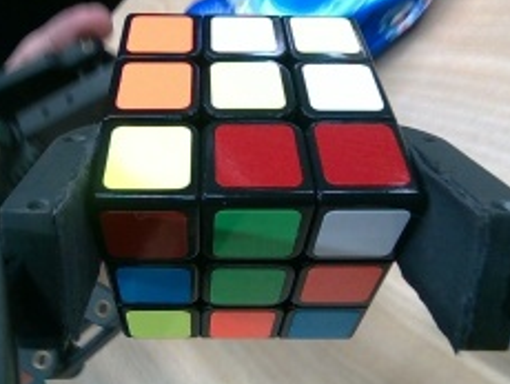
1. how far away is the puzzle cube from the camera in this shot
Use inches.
3.4 inches
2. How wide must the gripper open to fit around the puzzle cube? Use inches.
2.2 inches
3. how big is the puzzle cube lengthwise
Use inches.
3.5 inches
